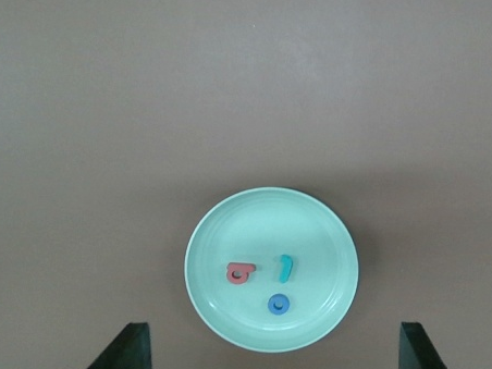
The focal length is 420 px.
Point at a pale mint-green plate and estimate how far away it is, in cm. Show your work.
Position in the image: (261, 224)
Opposite edges: (185, 269), (357, 269)
Size in the image = 357 − 185 = 172 px
True size ≈ 19.6 cm
Depth = focal length × true size / size in the image = 420 × 19.6 / 172 = 47.9 cm
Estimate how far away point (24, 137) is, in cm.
48.3
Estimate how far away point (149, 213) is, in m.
0.495
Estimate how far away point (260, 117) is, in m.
0.478
